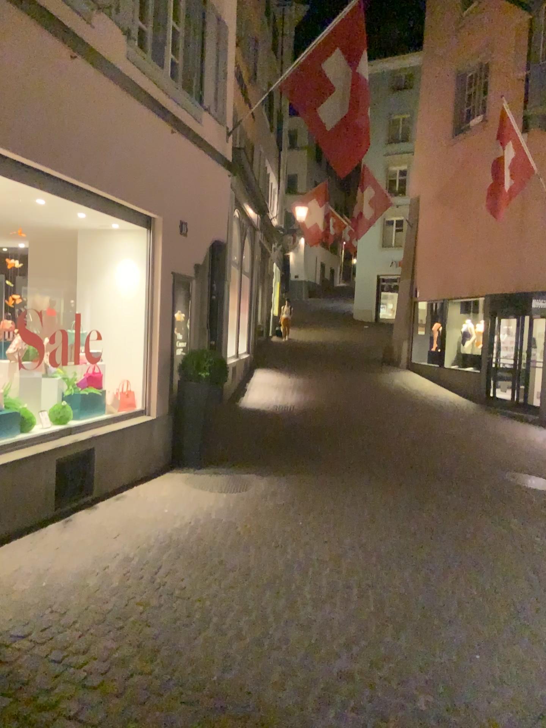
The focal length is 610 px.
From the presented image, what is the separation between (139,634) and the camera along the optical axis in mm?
3160

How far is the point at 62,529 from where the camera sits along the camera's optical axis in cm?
446

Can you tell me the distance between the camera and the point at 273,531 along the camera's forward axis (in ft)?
16.4

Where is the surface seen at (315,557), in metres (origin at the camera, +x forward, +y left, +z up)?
(4.57, -0.33, -1.52)

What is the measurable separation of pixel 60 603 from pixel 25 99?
329cm

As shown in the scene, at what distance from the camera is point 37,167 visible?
14.1 ft

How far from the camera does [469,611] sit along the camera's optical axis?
413cm

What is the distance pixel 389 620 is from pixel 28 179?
3837 millimetres

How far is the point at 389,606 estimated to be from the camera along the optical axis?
13.0 ft

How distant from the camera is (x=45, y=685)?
261 centimetres

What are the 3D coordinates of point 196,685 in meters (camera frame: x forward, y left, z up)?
(2.78, 0.35, -1.51)

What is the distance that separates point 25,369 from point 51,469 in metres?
0.80

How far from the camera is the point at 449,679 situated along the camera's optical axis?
3.22 metres

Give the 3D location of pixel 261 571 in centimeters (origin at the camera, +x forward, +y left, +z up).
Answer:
(422, 7, -150)

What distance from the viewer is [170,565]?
13.5 ft
